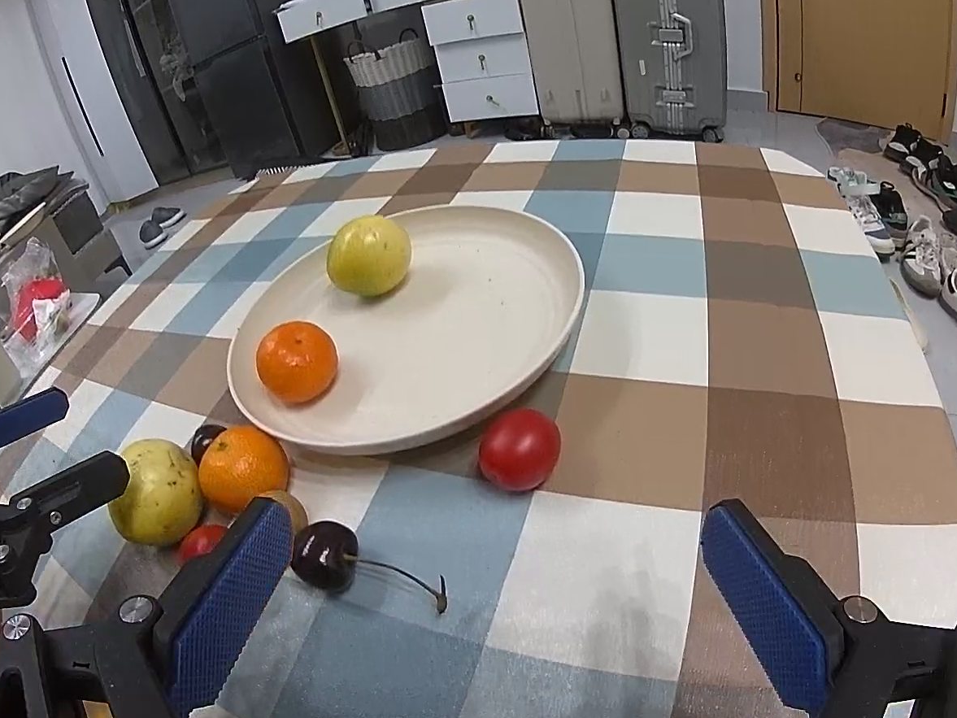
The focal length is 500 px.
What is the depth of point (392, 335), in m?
0.272
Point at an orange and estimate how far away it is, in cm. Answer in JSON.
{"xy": [297, 360], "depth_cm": 22.4}
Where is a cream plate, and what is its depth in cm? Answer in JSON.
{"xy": [499, 308], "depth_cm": 27.1}
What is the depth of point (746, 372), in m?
0.213
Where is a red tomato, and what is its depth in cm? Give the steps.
Pixel: (520, 449)
Edge pixels: (495, 486), (543, 414)
Apparent size = sqrt((543 - 495)^2 + (486 - 414)^2) = 87 px
True size: about 3.2 cm
Distance = focal length * true size / apparent size = 500 * 3.2 / 87 = 18.4 cm
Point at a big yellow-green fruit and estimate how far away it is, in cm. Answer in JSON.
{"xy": [157, 490], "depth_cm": 17.1}
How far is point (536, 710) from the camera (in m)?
0.130
